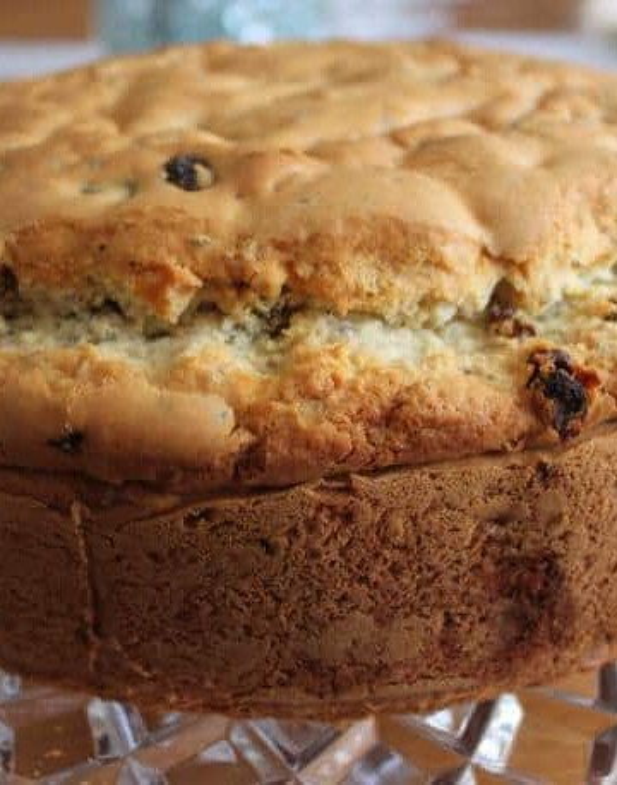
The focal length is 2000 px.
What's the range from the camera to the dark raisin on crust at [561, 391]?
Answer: ~31.7 centimeters
